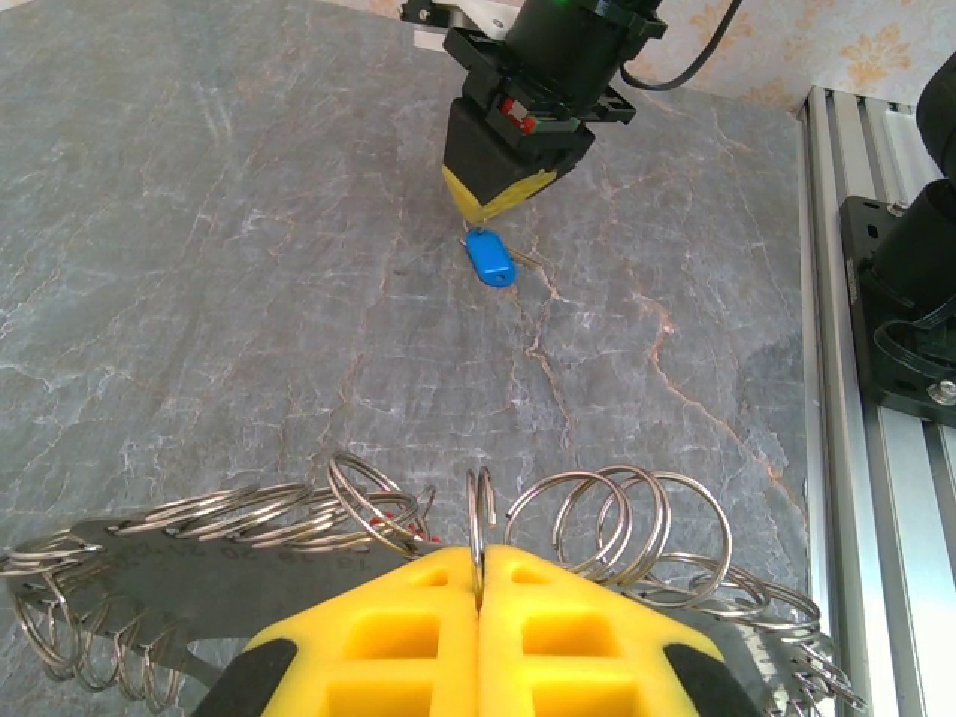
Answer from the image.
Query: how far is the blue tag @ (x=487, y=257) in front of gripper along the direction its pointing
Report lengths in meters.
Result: 0.268
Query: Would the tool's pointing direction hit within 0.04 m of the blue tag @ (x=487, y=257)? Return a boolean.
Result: True
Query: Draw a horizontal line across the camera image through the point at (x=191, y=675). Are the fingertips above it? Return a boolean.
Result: True
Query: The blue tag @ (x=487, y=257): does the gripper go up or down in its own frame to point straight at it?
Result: down
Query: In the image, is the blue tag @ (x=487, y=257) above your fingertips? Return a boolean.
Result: True
